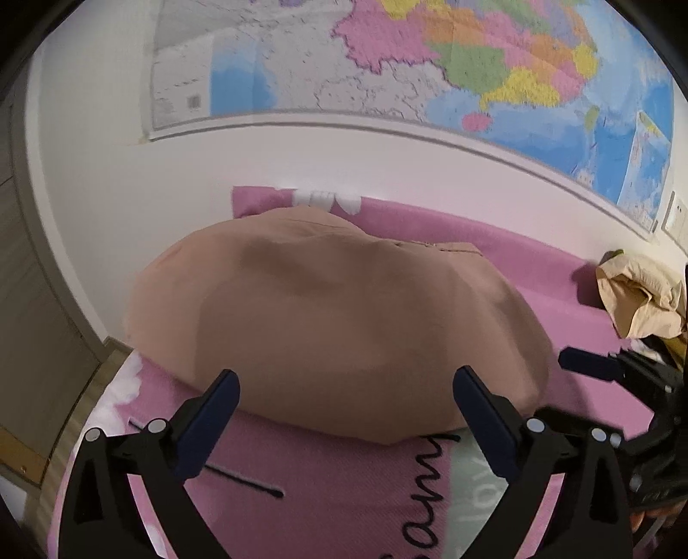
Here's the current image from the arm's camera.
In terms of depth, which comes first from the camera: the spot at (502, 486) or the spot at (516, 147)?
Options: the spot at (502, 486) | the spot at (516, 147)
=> the spot at (502, 486)
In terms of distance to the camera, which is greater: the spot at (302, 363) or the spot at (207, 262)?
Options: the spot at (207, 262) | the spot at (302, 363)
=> the spot at (207, 262)
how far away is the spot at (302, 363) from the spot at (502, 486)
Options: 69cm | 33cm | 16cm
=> 16cm
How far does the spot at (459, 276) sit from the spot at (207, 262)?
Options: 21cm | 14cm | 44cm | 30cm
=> 21cm
